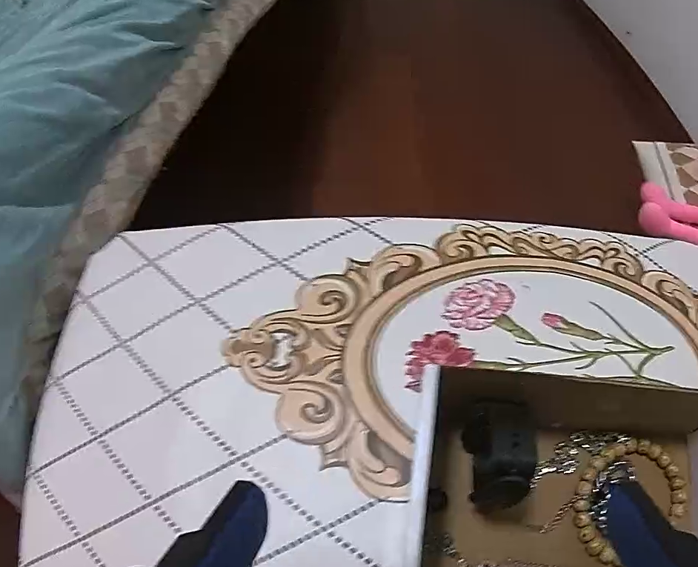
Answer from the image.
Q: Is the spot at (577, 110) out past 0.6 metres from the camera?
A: Yes
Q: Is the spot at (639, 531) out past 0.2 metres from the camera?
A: No
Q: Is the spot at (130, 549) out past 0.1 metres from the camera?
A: Yes
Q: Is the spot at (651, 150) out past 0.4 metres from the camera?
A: Yes
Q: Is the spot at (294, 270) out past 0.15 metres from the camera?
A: Yes
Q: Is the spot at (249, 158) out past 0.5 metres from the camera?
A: Yes
